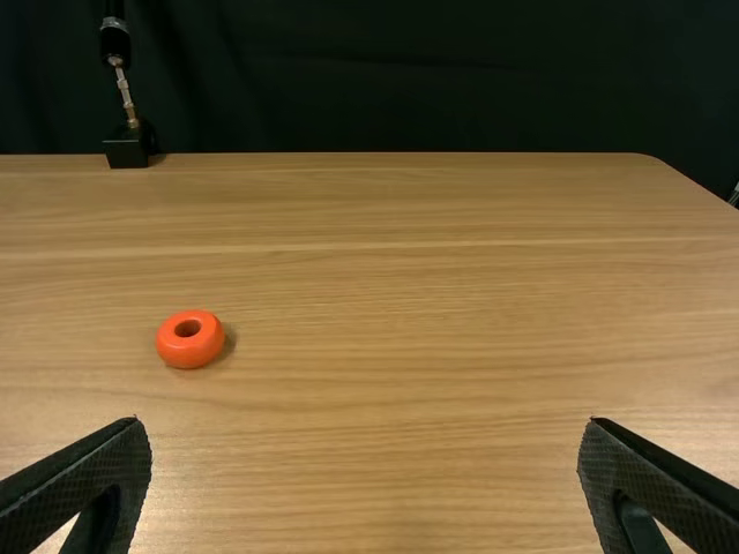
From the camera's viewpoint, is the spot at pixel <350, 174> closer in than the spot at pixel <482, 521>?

No

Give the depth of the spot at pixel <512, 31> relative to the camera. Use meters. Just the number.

0.619

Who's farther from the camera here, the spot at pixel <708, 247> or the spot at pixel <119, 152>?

spot at pixel <119, 152>

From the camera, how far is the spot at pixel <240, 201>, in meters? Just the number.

0.486

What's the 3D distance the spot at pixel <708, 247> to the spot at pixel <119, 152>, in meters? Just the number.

0.654

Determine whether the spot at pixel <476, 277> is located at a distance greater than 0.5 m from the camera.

No

